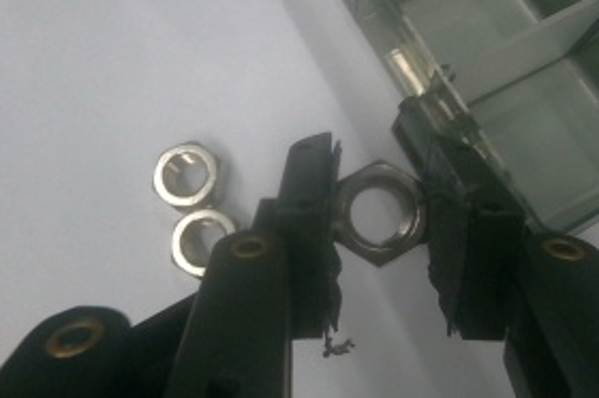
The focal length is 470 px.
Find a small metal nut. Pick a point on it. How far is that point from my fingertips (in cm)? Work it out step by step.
Where the fingertips would meet: pixel (369, 176), depth ~ 11.2 cm
Small metal nut: pixel (193, 155), depth ~ 15.4 cm
Ahead = object depth - fingertip depth = 15.4 - 11.2 = 4.2 cm
Right of the fingertips ~ -5.5 cm
Down from the fingertips ~ -0.4 cm
Straight-line distance = sqrt(ahead**2 + right**2 + down**2) = sqrt(4.2**2 + (-5.5)**2 + (-0.4)**2) = 6.9 cm
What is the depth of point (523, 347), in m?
0.067
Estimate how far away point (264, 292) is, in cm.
6.1
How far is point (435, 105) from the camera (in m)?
0.126
